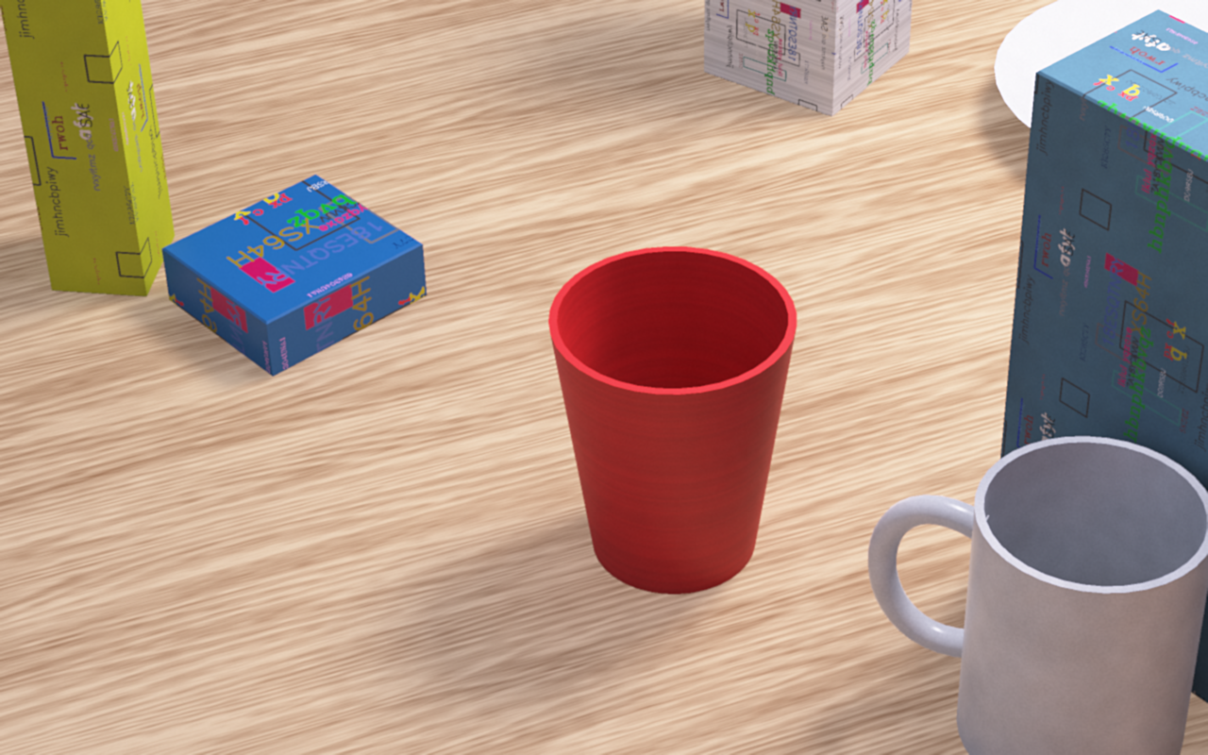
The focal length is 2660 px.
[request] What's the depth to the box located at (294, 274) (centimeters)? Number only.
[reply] 108.6
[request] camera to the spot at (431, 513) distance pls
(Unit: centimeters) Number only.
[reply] 100.9
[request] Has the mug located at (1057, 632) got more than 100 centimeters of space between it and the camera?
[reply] no
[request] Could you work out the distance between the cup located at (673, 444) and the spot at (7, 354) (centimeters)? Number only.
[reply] 32.5
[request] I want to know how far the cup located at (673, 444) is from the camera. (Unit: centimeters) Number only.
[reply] 91.4
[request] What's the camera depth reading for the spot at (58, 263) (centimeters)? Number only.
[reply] 111.8
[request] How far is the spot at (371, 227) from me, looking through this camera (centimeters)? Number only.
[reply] 111.1
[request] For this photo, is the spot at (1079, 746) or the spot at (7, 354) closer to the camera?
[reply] spot at (1079, 746)
